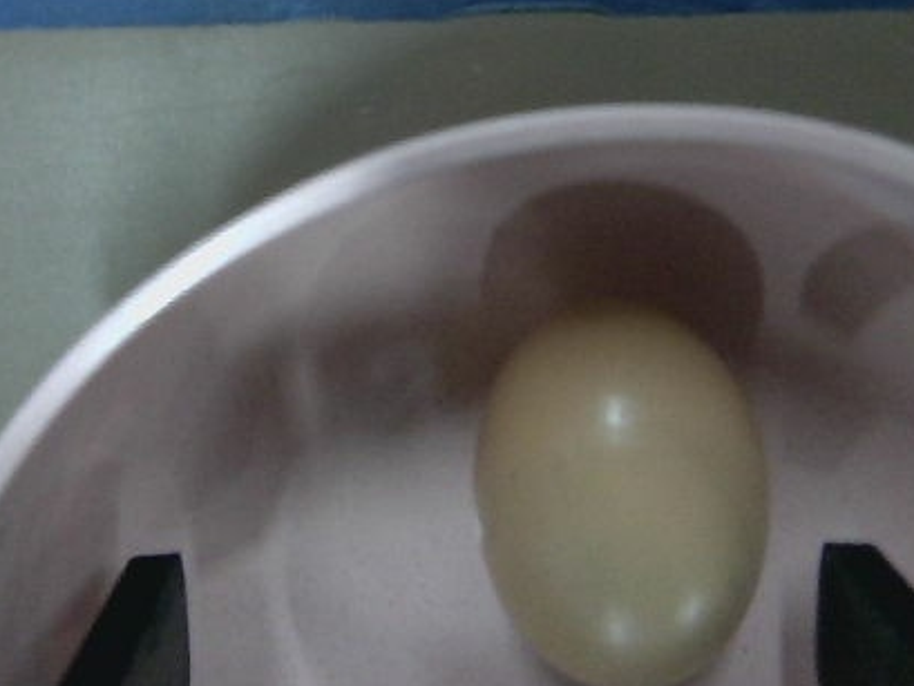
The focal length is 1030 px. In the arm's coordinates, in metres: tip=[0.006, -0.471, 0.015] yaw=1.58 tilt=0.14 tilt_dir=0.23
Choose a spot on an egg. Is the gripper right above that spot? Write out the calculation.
Egg: pixel (622, 483)
Going straight down, the gripper lands at: (492, 577)
Error right in the picture ~ 0.015 m
Error up in the picture ~ 0.025 m
Picture right, in the arm's axes = (cos(yaw), sin(yaw)) = (cos(1.58), sin(1.58)) = (-0.009, 1.000)
Picture up, in the arm's axes = (-sin(yaw), cos(yaw)) = (-1.000, -0.009)
Move = error right * picture right + error up * picture up = 0.015 * (-0.009, 1.000) + 0.025 * (-1.000, -0.009) = (-0.025, 0.015) m
Target = tip + move = (0.006, -0.471) + (-0.025, 0.015) = (-0.019, -0.456) m
Length of the move = sqrt((-0.025)**2 + 0.015**2) = 0.029 m
Lined up (within 0.02 m)? 0.029 >= 0.02, so no
